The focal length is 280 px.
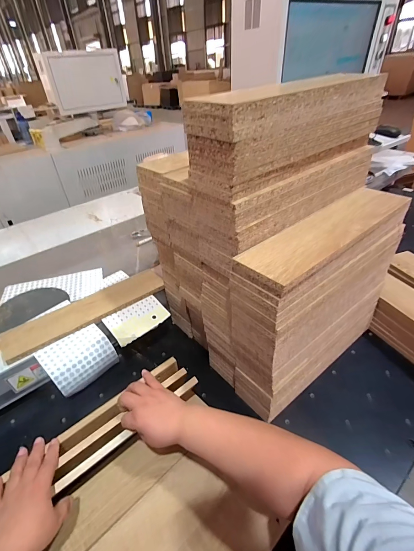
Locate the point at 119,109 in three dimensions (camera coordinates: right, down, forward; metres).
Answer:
(-0.754, -1.413, 2.525)

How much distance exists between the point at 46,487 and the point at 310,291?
1.504 feet

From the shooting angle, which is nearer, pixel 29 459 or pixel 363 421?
pixel 29 459

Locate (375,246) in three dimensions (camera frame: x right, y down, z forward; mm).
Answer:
(293, -49, 507)

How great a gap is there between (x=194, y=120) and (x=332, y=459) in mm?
438

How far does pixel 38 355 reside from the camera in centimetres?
55.9

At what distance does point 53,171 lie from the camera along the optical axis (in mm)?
2098

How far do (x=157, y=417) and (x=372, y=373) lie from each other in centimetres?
47.0

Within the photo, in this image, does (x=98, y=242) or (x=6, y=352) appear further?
(x=98, y=242)

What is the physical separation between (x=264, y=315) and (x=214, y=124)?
0.815 ft

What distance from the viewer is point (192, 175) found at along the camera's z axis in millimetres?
420

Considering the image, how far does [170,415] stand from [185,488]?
0.131 m

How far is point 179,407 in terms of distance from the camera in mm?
424

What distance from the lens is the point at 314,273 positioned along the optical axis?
0.396m

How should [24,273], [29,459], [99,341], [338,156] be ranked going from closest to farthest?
[29,459]
[338,156]
[99,341]
[24,273]

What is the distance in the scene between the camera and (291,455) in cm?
32.3

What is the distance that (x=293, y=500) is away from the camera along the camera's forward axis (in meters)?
0.300

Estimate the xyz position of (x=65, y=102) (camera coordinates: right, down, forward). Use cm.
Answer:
(-110.1, -133.6, 227.8)

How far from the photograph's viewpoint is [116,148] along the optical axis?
8.264 ft

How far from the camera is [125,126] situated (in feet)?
8.272

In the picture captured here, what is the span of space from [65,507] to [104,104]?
2767mm

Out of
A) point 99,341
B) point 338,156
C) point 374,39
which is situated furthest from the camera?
point 374,39
